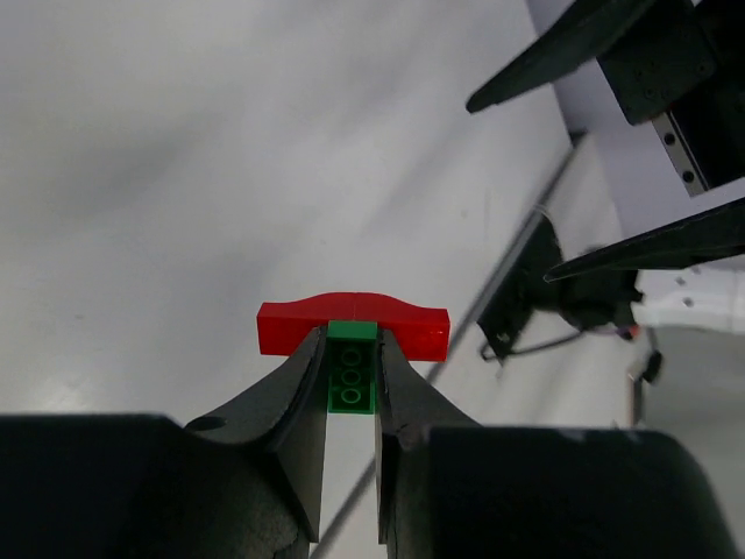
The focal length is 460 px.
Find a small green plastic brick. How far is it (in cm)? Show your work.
Pixel: (350, 340)
Endpoints: (348, 412), (351, 321)
Span in pixels = sqrt((351 - 348)^2 + (412 - 321)^2) = 91 px
Actual span: about 3.0 cm
Depth = focal length * actual span / span in pixels = 460 * 3.0 / 91 = 15.2 cm
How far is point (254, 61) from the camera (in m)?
0.332
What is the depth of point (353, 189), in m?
0.404
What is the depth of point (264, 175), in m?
0.345
